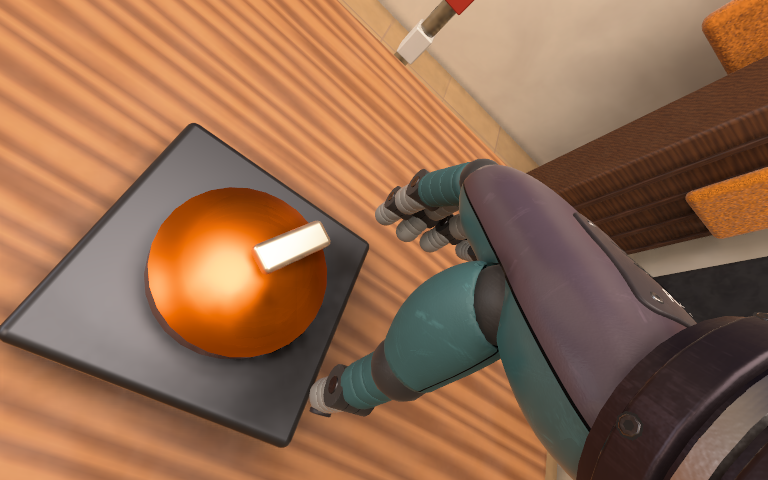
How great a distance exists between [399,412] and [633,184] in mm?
1430

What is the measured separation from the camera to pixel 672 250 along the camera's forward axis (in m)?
1.661

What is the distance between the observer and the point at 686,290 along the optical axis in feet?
2.912

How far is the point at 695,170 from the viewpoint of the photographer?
1.238 meters

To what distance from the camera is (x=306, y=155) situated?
294 mm

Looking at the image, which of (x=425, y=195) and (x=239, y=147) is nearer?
(x=425, y=195)

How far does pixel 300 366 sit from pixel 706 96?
1570 mm

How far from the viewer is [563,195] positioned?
1499 mm

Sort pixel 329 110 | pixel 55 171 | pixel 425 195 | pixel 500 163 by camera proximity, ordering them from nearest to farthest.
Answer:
pixel 425 195
pixel 55 171
pixel 329 110
pixel 500 163

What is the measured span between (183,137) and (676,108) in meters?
1.587

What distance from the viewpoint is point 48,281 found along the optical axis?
16.0 centimetres

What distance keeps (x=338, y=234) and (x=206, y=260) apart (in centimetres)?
9.7

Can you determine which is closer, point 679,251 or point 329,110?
point 329,110

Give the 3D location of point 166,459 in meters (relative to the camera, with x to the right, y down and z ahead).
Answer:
(-0.112, 0.113, 0.189)

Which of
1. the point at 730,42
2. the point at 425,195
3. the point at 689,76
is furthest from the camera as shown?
the point at 689,76

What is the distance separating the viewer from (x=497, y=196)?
11.3 centimetres

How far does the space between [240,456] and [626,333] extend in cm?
21.5

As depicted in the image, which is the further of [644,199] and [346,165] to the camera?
[644,199]

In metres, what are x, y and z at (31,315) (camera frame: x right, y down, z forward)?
(-0.147, 0.031, 0.153)

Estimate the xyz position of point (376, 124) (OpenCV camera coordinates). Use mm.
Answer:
(-7, -110, 352)

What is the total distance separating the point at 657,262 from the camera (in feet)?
5.523

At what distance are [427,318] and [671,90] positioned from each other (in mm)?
2138

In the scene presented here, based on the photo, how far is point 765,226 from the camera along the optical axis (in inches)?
47.74
